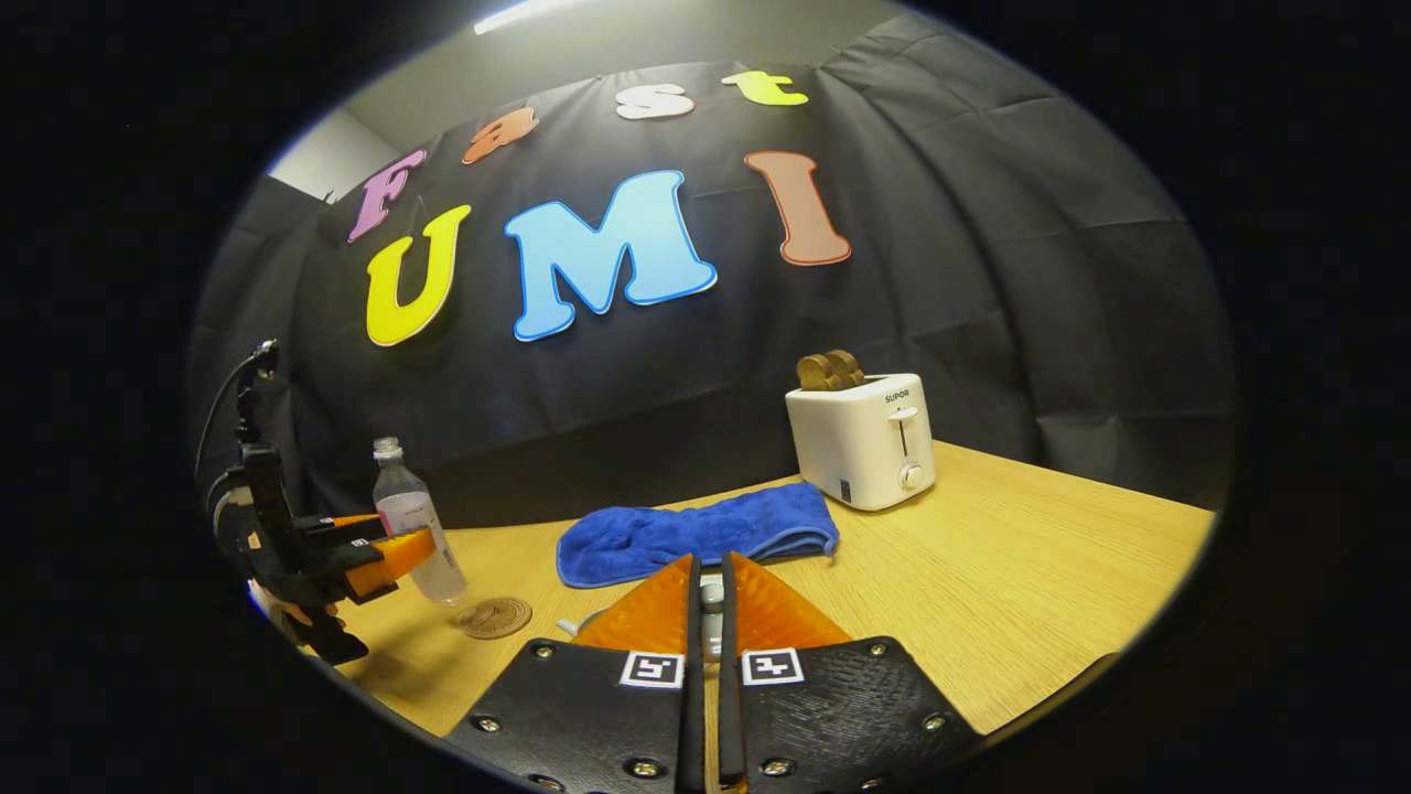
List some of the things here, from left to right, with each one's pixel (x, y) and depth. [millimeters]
round wooden coaster: [496, 618]; 237 mm
blue towel: [611, 545]; 361 mm
blue letter M: [643, 217]; 543 mm
white toaster: [869, 446]; 334 mm

